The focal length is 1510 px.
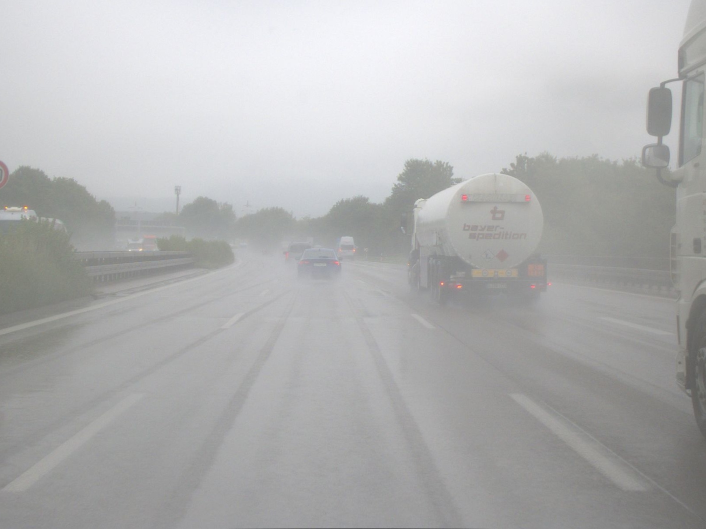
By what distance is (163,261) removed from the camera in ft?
120

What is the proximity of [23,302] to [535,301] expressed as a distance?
475 inches

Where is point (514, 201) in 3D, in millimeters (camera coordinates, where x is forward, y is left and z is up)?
(35801, -3832, 1477)

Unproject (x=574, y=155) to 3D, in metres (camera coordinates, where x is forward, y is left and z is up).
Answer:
(35.71, -5.23, 2.55)

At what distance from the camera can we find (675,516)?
27.9 feet

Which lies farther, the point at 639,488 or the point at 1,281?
the point at 1,281

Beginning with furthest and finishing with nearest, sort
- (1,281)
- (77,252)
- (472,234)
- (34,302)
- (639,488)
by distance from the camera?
1. (77,252)
2. (472,234)
3. (34,302)
4. (1,281)
5. (639,488)

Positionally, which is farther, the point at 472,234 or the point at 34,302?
the point at 472,234

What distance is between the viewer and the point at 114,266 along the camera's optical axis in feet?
119

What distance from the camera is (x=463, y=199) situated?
118ft

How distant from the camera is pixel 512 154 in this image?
118 feet

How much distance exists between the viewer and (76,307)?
36099 mm

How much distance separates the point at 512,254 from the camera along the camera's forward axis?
35.9 m

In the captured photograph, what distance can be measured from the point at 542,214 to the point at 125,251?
10.0 meters

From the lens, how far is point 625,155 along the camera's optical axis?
35671 mm

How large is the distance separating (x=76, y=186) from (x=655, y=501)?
28.5 metres

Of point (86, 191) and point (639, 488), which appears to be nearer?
point (639, 488)

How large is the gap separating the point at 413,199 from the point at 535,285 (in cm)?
353

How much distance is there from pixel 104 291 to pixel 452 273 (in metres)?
8.34

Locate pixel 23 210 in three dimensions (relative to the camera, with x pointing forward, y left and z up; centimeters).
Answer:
(3592, 783, 127)

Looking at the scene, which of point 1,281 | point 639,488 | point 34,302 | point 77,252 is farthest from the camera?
point 77,252

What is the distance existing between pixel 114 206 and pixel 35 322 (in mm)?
3321

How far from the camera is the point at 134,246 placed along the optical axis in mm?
36295
